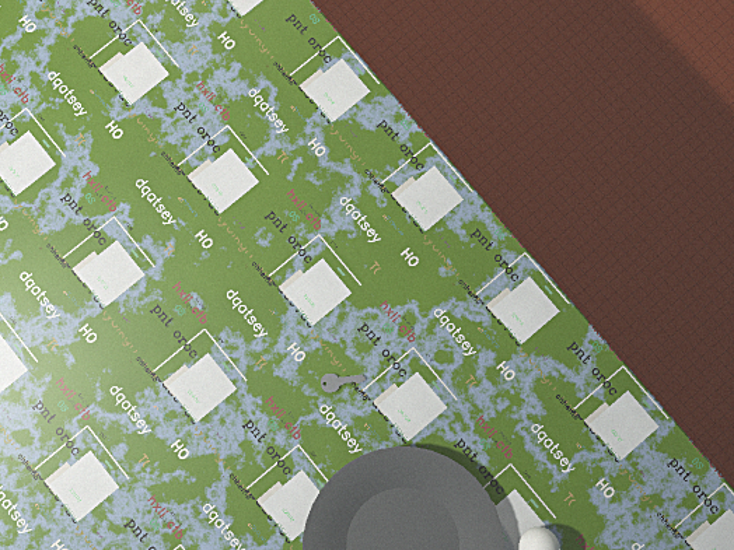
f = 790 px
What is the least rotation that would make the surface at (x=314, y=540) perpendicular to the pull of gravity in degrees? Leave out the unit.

19

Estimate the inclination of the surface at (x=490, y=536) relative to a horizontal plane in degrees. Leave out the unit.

20

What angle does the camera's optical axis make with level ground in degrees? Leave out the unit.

86

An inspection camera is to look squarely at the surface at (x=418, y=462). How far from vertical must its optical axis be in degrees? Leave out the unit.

20

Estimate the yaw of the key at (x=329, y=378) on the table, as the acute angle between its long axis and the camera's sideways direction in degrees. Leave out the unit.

7

